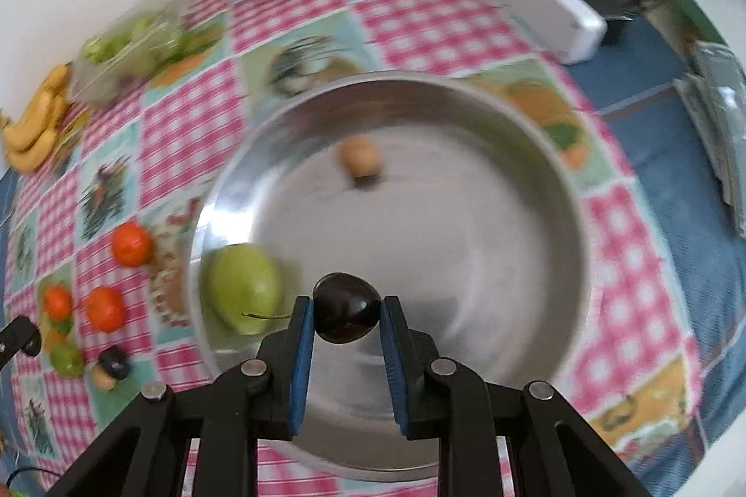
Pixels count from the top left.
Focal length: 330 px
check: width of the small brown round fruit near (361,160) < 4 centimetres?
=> Yes
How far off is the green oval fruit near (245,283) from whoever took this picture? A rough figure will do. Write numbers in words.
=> Seventeen centimetres
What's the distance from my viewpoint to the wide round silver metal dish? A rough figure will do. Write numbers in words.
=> Eighteen centimetres
